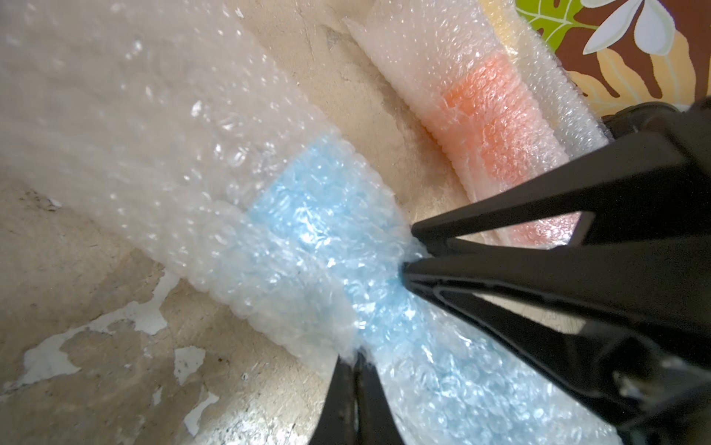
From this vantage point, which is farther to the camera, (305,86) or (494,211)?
(305,86)

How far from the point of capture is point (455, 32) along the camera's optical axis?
0.691ft

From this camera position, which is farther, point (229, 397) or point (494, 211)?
point (229, 397)

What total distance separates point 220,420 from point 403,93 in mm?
276

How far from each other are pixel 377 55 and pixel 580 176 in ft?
0.731

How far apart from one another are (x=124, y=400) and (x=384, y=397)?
11.9cm

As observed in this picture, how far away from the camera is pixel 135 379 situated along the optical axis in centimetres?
11.2

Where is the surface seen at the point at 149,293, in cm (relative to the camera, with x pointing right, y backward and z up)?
(-10.1, -12.3, -3.4)

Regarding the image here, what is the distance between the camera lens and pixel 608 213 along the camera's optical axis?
3.09 inches

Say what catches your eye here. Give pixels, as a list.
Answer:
- blue glass (307, 231)

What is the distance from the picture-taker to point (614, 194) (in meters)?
0.074

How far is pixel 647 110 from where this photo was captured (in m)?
0.275

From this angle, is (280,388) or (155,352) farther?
(280,388)

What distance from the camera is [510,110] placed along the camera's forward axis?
0.716ft

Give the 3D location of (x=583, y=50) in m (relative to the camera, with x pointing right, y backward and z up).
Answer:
(0.364, -0.393, 0.250)

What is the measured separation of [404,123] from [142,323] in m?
0.254

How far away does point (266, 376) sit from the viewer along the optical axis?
0.450 feet

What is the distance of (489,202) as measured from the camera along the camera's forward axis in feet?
0.314
